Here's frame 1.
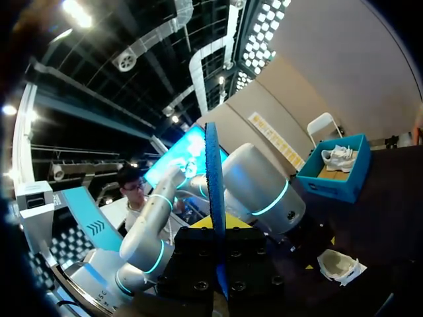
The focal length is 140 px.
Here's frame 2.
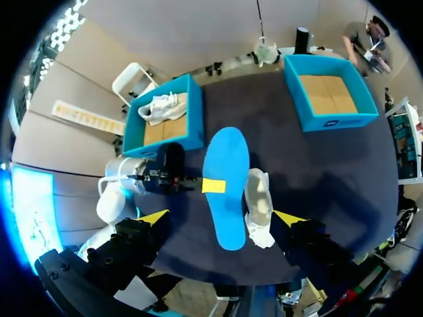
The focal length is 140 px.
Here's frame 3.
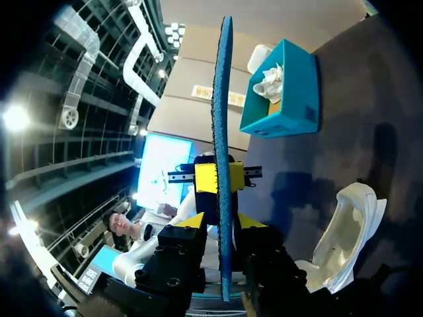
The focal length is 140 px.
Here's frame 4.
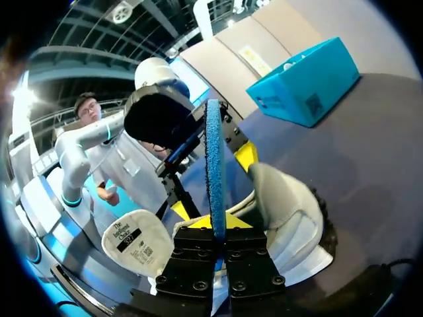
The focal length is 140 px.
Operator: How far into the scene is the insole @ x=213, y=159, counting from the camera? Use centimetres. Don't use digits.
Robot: Seven centimetres.
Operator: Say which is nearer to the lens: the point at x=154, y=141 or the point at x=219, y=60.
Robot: The point at x=154, y=141.
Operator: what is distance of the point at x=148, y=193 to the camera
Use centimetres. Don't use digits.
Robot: Seventy-eight centimetres.
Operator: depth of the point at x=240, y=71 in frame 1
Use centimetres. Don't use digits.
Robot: Six hundred twenty-seven centimetres.
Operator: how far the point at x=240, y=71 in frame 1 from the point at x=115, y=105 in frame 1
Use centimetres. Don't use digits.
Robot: Six hundred thirty-six centimetres.
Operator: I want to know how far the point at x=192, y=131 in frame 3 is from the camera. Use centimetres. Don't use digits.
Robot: One hundred ninety centimetres.
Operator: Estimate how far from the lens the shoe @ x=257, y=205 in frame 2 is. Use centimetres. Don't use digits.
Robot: Forty centimetres.
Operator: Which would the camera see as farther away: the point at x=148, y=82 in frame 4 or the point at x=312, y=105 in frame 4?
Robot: The point at x=312, y=105 in frame 4.
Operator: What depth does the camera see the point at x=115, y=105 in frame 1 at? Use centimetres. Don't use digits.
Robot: Four hundred twenty-five centimetres.
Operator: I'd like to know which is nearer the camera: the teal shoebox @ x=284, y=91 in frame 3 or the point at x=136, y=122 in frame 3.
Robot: The teal shoebox @ x=284, y=91 in frame 3.
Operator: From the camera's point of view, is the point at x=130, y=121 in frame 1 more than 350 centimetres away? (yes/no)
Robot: Yes.
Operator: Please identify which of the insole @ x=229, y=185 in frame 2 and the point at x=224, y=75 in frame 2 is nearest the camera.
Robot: The insole @ x=229, y=185 in frame 2.
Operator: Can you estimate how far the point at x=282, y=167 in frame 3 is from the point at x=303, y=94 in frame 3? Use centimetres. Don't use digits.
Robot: Twenty-seven centimetres.
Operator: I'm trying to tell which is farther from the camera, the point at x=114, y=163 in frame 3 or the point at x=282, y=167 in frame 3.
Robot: The point at x=114, y=163 in frame 3.
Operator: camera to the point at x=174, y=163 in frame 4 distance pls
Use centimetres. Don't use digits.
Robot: Twenty centimetres.
